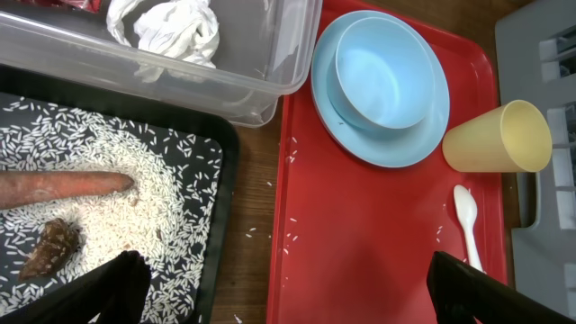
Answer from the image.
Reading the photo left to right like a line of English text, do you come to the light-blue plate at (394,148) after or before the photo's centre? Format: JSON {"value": "after"}
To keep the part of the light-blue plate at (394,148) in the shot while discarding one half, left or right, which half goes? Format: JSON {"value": "left"}
